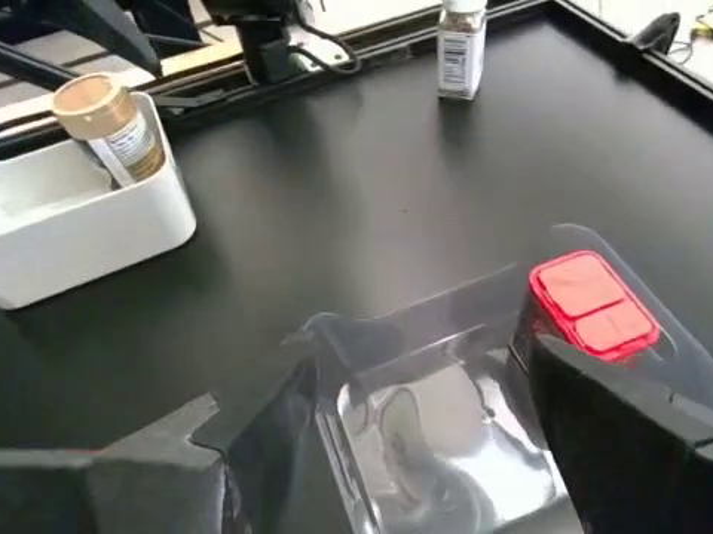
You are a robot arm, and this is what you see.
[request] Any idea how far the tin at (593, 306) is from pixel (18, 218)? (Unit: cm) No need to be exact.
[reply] It comes to 54 centimetres.
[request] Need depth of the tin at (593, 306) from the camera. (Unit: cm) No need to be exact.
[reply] It's about 27 centimetres away.
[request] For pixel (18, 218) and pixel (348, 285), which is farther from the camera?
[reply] It would be pixel (18, 218).
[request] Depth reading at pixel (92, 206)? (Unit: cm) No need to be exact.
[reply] 39 centimetres or so.
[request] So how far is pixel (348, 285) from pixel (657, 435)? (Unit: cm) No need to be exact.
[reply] approx 35 centimetres
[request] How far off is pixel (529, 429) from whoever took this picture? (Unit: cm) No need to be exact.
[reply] I'd say 32 centimetres.
